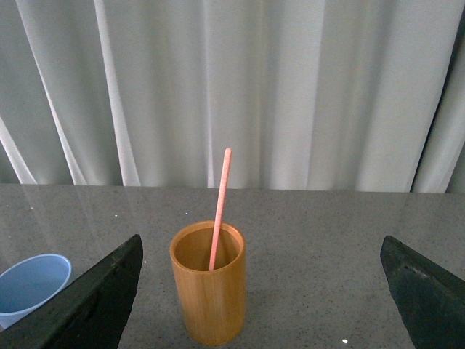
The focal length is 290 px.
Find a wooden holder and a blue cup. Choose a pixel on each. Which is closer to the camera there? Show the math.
Wooden holder: pixel (212, 296), depth ≈ 30.0 cm
Blue cup: pixel (38, 278), depth ≈ 34.6 cm
Comparison: 30.0 < 34.6
Closer to the camera: wooden holder
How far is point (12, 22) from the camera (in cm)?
52.5
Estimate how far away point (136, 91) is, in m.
0.56
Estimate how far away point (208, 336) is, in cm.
33.3
